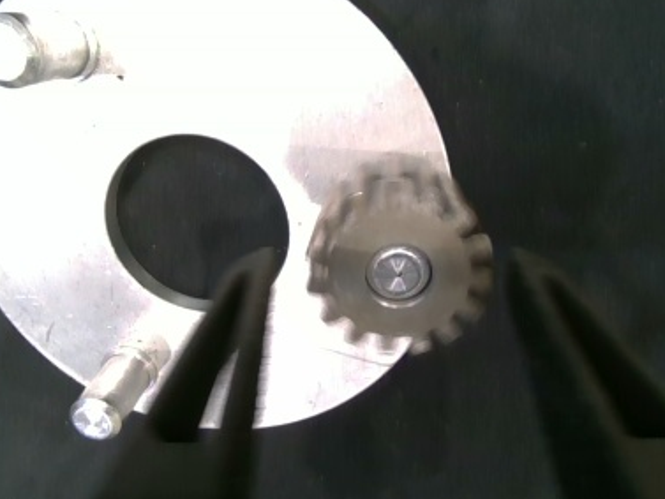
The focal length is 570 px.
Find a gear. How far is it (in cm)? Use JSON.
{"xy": [397, 251], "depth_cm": 11.3}
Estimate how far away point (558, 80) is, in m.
0.139
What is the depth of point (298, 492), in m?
0.206
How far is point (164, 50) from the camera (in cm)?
13.5
